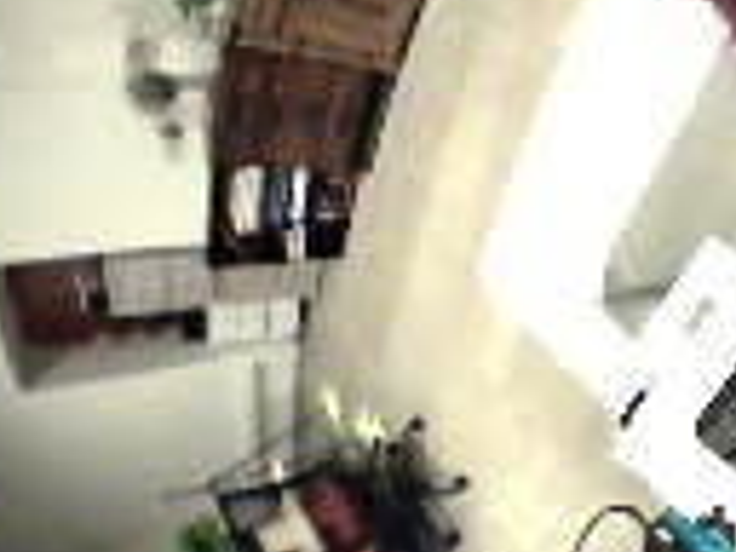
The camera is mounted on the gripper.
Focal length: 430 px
<question>Which one's further back, the point at (x=675, y=232) or the point at (x=278, y=278)?</question>
<answer>Probably the point at (x=278, y=278).</answer>
<question>Which one's further back, the point at (x=704, y=43) or the point at (x=376, y=359)?</question>
<answer>Probably the point at (x=376, y=359).</answer>
<question>Which one's further back, the point at (x=192, y=451) or the point at (x=290, y=284)?</question>
<answer>Probably the point at (x=192, y=451).</answer>
<question>Straight-line distance, the point at (x=261, y=227) to the point at (x=290, y=284)?</question>
<answer>~0.64 metres</answer>
<question>So is the point at (x=261, y=227) further from the camera than 3.1 metres, would you say? Write 1 for yes and 0 for no.</question>
<answer>0</answer>
<question>I want to know how far the point at (x=704, y=43) is from the point at (x=278, y=278).</question>
<answer>I get 2.88 metres.</answer>
